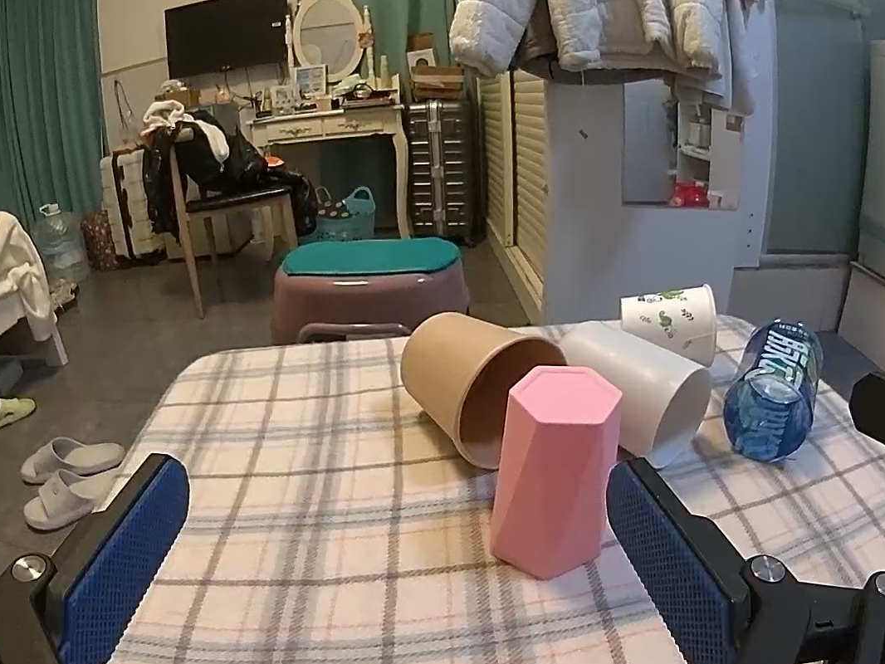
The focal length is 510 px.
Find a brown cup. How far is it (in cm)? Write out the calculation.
Position in the image: (463, 363)
Edges: (438, 424), (502, 327)
Size in the image = sqrt((502 - 438)**2 + (424 - 327)**2) = 116 px
Actual size ~ 6.9 cm
Distance = focal length * actual size / size in the image = 510 * 6.9 / 116 = 30.3 cm
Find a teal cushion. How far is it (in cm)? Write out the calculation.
Position in the image: (389, 254)
Edges: (283, 261), (459, 253)
Size in the image = sqrt((459 - 283)**2 + (261 - 253)**2) = 176 px
Actual size ~ 30.8 cm
Distance = focal length * actual size / size in the image = 510 * 30.8 / 176 = 89.2 cm
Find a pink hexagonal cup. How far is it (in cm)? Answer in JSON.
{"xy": [560, 437], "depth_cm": 20.2}
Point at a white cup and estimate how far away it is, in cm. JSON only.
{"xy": [666, 389], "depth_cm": 26.4}
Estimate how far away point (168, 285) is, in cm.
227.9
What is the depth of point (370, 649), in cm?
19.8
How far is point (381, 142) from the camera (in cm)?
246.2
